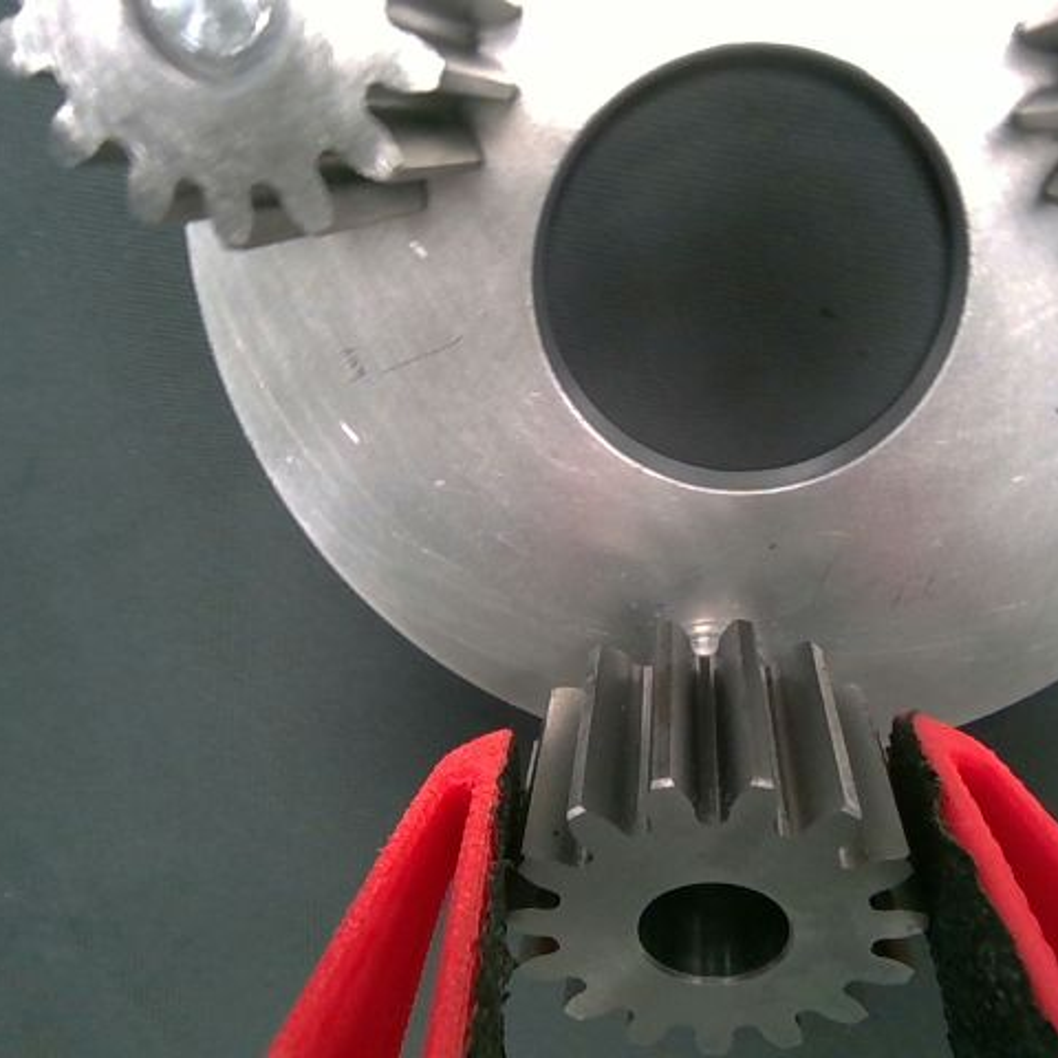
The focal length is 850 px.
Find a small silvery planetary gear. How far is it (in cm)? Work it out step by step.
Pixel: (655, 871)
Endpoints: (532, 797), (909, 876)
Span in pixels = sqrt((909 - 532)^2 + (876 - 797)^2) = 385 px
Real span ≈ 3.7 cm
Depth = focal length * real span / span in pixels = 850 * 3.7 / 385 = 8.2 cm
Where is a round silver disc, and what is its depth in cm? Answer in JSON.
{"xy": [466, 441], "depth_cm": 10.6}
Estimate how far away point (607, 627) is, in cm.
11.6
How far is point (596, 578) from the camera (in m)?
0.113
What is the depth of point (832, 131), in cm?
9.2
